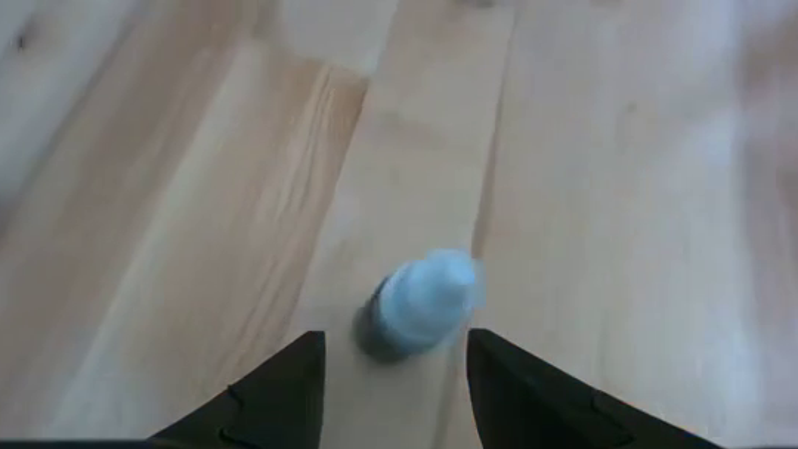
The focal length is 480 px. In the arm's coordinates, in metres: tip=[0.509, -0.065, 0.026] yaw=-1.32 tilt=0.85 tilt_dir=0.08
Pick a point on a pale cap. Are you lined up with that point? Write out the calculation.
Pale cap: pixel (415, 304)
Going straight down, the gripper lands at: (381, 375)
Offset right in the picture ~ 0.003 m
Offset up in the picture ~ 0.011 m
Picture right, in the arm's axes = (cos(yaw), sin(yaw)) = (cos(-1.32), sin(-1.32)) = (0.248, -0.969)
Picture up, in the arm's axes = (-sin(yaw), cos(yaw)) = (0.969, 0.248)
Move = offset right * picture right + offset up * picture up = 0.003 * (0.248, -0.969) + 0.011 * (0.969, 0.248) = (0.011, 0.000) m
Target = tip + move = (0.509, -0.065) + (0.011, 0.000) = (0.520, -0.065) m
Distance to move = sqrt(0.011**2 + 0.000**2) = 0.011 m
Lined up (within 0.02 m)? 0.011 < 0.02, so yes
